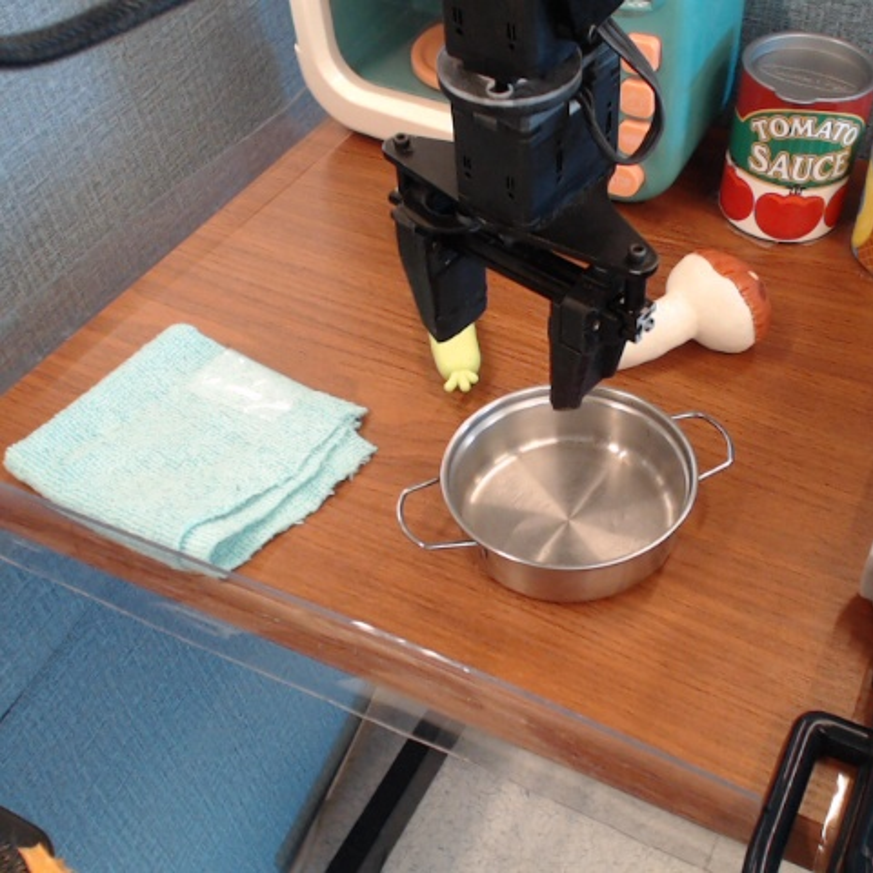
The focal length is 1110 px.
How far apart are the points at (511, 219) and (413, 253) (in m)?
0.050
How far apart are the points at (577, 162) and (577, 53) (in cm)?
3.4
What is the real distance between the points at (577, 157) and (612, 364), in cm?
7.2
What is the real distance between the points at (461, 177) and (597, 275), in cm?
4.9
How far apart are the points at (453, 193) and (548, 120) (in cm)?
4.3
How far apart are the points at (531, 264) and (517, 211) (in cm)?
2.4
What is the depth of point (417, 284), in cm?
36.9
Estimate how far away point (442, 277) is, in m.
0.368
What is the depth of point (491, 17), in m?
0.280
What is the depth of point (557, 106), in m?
0.304
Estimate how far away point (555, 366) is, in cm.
34.7
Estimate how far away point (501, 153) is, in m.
0.308
